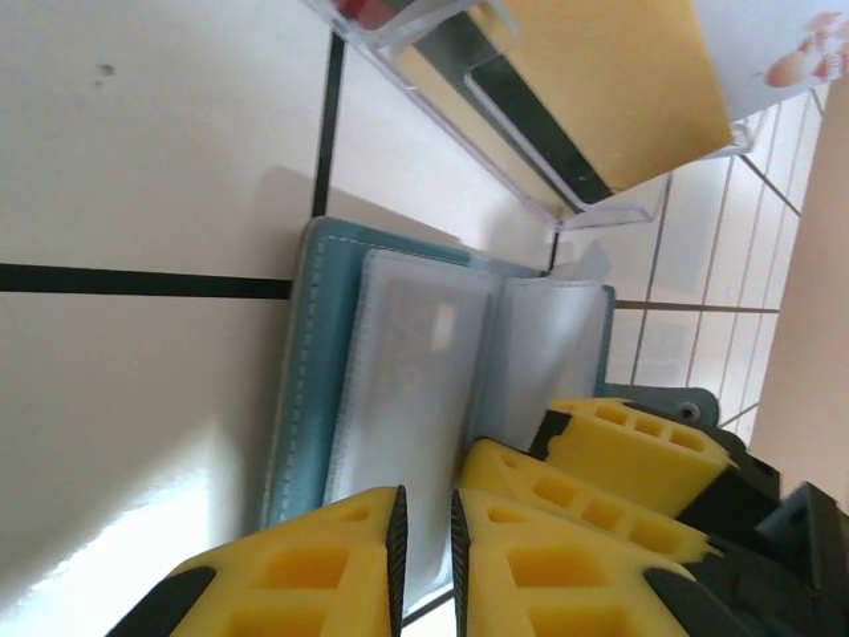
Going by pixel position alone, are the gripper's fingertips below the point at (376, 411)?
yes
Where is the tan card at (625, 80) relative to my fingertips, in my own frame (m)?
right 0.045 m; up 0.069 m; forward 0.065 m
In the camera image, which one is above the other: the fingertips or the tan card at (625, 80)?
the tan card at (625, 80)
